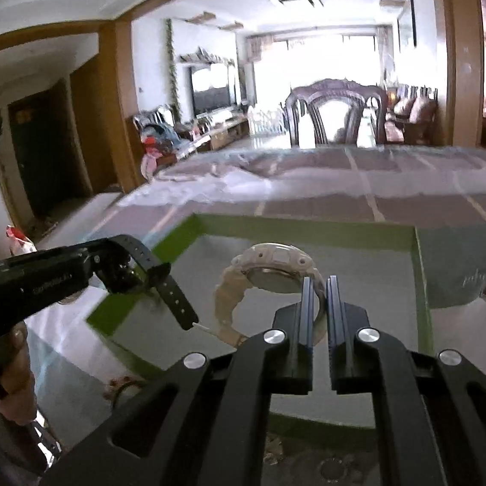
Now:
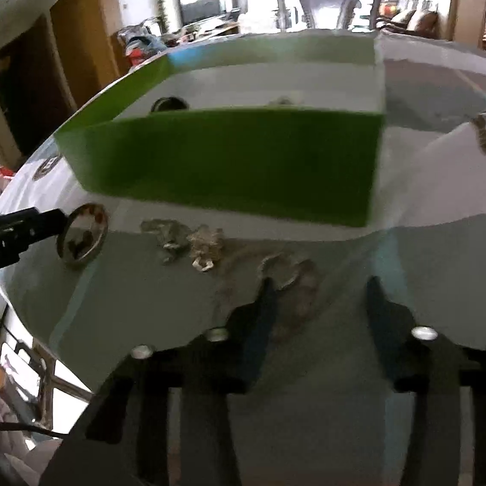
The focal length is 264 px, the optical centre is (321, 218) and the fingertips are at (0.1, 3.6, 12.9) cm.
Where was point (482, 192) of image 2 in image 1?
out of view
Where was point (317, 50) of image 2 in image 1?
[352, 236]
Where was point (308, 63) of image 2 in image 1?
[343, 249]
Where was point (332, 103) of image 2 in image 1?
[369, 301]
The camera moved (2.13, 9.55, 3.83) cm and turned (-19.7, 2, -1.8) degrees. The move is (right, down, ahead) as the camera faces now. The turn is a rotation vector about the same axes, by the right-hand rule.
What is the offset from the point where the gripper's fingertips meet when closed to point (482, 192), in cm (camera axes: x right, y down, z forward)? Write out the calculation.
In image 1: out of view, so can't triangulate
Estimated depth ~ 17.8 cm
Right of the camera ~ 12.6 cm
Down from the camera ~ -2.0 cm
From the fingertips = (right, down, depth) - fingertips = (12.6, -2.0, 17.8) - (0.1, 3.6, 12.9) = (12.5, -5.6, 4.9) cm
Would the fingertips close on that exact spot? no
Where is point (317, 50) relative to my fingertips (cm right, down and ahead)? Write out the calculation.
In image 1: (352, 236)
Lens distortion: too large to triangulate
Estimated depth ~ 25.0 cm
Right of the camera ~ -0.5 cm
Down from the camera ~ -18.5 cm
From the fingertips = (right, down, depth) - fingertips = (-0.5, -18.5, 25.0) - (0.1, 3.6, 12.9) = (-0.6, -22.1, 12.1) cm
Would the fingertips close on that exact spot? no
